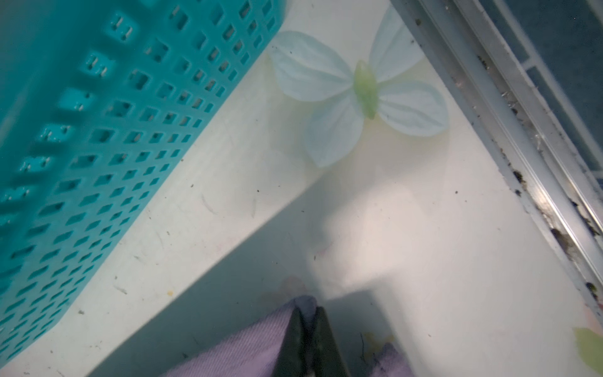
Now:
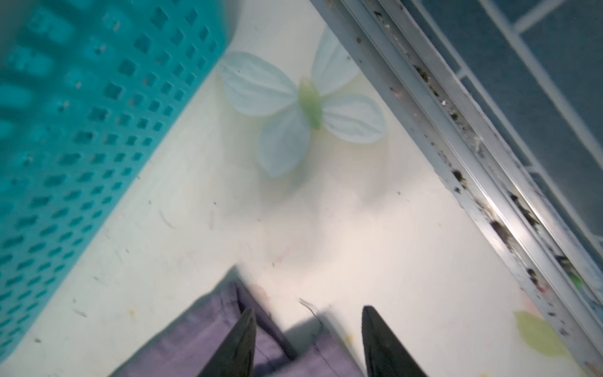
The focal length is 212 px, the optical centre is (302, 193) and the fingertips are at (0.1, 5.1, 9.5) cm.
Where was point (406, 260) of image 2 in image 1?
[458, 264]
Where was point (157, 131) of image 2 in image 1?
[207, 113]
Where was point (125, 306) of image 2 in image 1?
[163, 287]
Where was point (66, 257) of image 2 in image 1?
[113, 235]
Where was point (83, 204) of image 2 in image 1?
[135, 184]
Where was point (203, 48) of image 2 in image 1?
[262, 24]
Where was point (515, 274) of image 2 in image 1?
[577, 287]
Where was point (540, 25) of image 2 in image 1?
out of view
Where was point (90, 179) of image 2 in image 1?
[146, 159]
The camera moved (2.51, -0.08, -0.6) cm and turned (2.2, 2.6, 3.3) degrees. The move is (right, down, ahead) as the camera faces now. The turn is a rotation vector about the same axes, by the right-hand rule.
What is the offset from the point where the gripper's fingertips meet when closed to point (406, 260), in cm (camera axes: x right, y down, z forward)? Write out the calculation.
Match in image 1: (458, 264)
Lens distortion: small
Corrected for the turn = (458, 264) rotated by (-2.2, -2.6, -3.3) degrees = (449, 262)
Disparity in x = 449 - 406 = 43 px
Pixels from centre = 449 - 302 = 147 px
Depth = (focal length * move right - pixels from centre * move ahead) / disparity = (212 * 2.51 - 147 * (-0.6)) / 43 = (532.12 - (-88.2)) / 43 = 620.32 / 43 = 14.4 cm
Right of the camera ~ 7.0 cm
Down from the camera ~ 4.2 cm
From the fingertips = (right, down, depth) - fingertips = (7.0, 4.2, 14.4) - (0.1, 5.1, 9.5) = (6.9, -0.9, 4.9) cm
Is that point where the fingertips would close? no
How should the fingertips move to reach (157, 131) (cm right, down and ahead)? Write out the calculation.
Match in image 1: (207, 113)
Lens distortion: small
Corrected for the turn = (207, 113) rotated by (-2.2, -2.6, -3.3) degrees = (192, 126)
Disparity in x = 192 - 157 = 35 px
Pixels from centre = 192 - 302 = -110 px
Depth = (focal length * move right - pixels from centre * move ahead) / disparity = (212 * 2.51 - (-110) * (-0.6)) / 35 = (532.12 - 66) / 35 = 466.12 / 35 = 13.3 cm
Right of the camera ~ -9.2 cm
Down from the camera ~ -3.6 cm
From the fingertips = (right, down, depth) - fingertips = (-9.2, -3.6, 13.3) - (0.1, 5.1, 9.5) = (-9.3, -8.7, 3.8) cm
Is that point where the fingertips would close? no
